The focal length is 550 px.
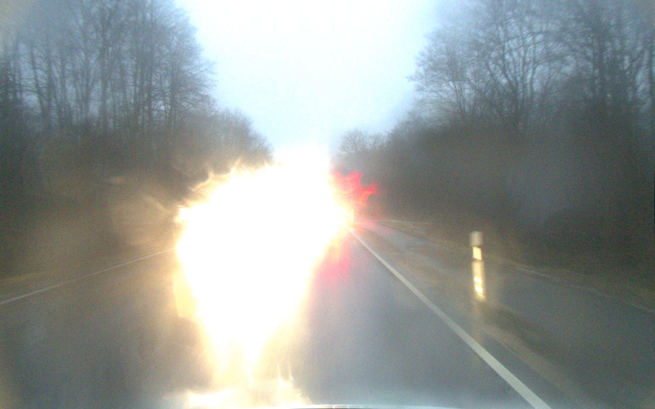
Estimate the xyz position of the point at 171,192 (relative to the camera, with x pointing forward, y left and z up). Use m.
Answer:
(46.84, 13.71, 0.68)

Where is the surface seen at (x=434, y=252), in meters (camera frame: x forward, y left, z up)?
(9.02, -1.66, -0.80)

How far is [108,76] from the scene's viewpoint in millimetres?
31869

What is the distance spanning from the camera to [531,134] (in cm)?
3261

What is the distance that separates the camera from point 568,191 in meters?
22.0

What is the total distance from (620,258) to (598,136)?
197 inches

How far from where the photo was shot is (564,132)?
2286 cm

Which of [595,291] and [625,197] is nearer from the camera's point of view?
[595,291]

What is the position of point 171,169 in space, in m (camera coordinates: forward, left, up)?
(46.80, 13.69, 2.53)

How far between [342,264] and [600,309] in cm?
1537

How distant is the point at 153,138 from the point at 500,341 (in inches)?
1119

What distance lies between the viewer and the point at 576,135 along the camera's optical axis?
20356 millimetres

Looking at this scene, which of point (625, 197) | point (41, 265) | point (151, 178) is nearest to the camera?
point (41, 265)

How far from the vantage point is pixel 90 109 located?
103 feet

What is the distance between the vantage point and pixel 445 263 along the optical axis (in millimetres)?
8896

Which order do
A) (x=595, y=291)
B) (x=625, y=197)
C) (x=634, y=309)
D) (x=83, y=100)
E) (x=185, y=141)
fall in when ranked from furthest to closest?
(x=185, y=141)
(x=83, y=100)
(x=625, y=197)
(x=595, y=291)
(x=634, y=309)

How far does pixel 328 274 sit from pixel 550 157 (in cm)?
1075

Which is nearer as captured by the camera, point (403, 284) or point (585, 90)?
point (403, 284)

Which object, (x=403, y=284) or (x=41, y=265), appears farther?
(x=41, y=265)

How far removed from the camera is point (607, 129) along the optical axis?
786 inches

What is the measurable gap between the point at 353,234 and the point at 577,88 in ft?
34.9

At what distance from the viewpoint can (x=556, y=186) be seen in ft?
72.1

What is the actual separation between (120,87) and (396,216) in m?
33.9
